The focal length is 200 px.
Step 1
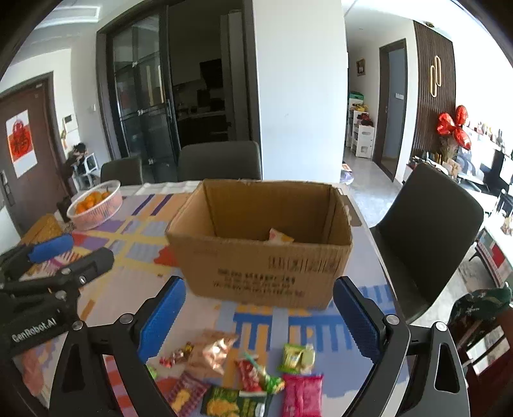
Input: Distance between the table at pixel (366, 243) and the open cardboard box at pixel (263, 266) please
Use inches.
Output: 11.5 inches
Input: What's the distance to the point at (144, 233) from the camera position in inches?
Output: 18.8 inches
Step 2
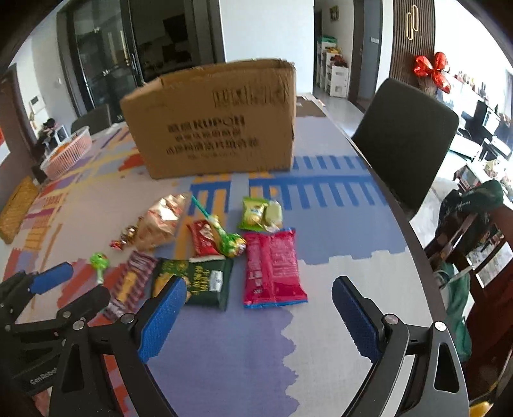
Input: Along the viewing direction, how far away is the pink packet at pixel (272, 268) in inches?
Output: 6.9 inches
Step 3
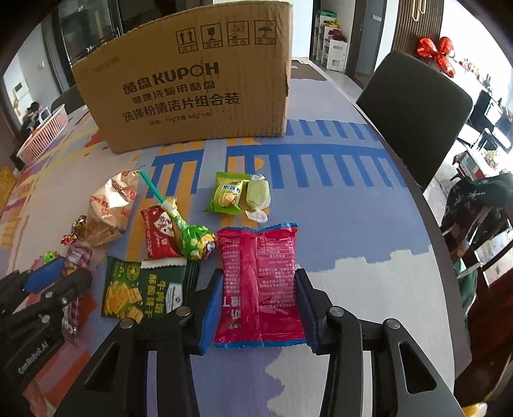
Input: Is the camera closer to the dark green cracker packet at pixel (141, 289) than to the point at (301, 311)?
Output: no
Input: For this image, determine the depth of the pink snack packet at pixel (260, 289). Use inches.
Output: 4.2 inches
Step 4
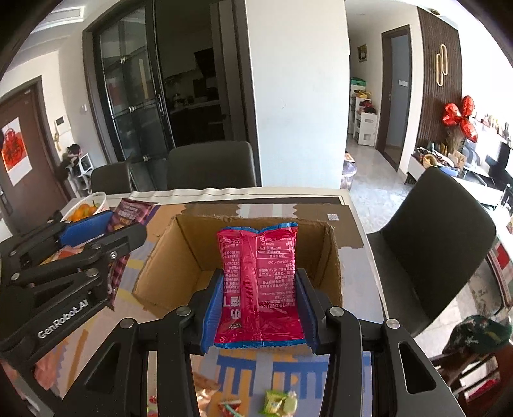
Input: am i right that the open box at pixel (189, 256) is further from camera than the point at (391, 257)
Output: no
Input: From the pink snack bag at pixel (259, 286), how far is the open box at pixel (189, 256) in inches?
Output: 10.3 inches
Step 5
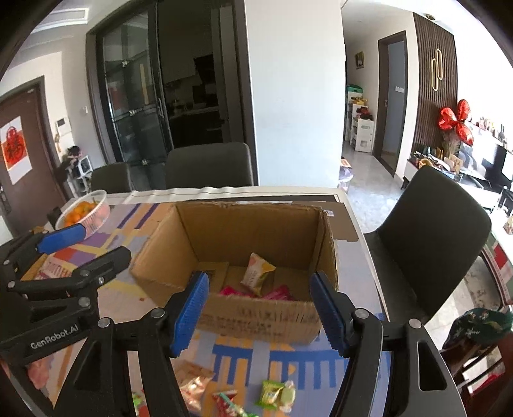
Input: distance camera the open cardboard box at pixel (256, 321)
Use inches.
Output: 7.7 inches
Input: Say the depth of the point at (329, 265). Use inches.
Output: 8.2 inches
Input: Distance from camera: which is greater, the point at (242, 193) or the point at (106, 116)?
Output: the point at (106, 116)
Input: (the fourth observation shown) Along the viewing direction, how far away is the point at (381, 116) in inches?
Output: 97.2 inches
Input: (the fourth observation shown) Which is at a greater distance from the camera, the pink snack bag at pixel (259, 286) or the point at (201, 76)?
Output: the point at (201, 76)
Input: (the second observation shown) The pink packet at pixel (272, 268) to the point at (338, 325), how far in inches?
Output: 3.2 inches
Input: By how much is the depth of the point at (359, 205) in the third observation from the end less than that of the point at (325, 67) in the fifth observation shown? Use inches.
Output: 28.9 inches
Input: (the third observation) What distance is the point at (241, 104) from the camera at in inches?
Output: 6.6 inches
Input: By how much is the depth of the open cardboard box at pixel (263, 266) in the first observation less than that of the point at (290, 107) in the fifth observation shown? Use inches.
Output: 34.3 inches
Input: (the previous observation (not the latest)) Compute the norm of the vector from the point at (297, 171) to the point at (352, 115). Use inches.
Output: 111.3 inches
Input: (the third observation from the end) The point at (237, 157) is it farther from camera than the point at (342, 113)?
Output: no
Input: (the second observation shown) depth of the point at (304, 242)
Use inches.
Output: 8.3 inches
